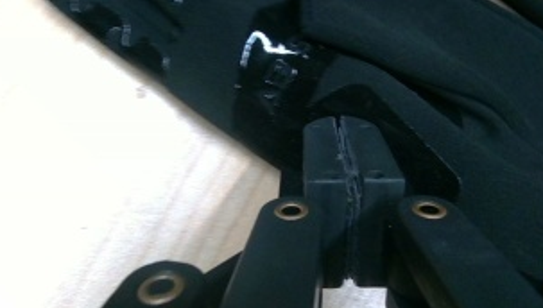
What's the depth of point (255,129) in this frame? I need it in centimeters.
Approx. 10.3 centimeters
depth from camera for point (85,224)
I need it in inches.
Approx. 4.3 inches
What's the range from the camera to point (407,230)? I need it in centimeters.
Approx. 6.6 centimeters
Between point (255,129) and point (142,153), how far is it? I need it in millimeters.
Approx. 36 millimeters
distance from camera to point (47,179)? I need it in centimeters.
Approx. 11.1 centimeters
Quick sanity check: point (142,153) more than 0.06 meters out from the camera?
Yes
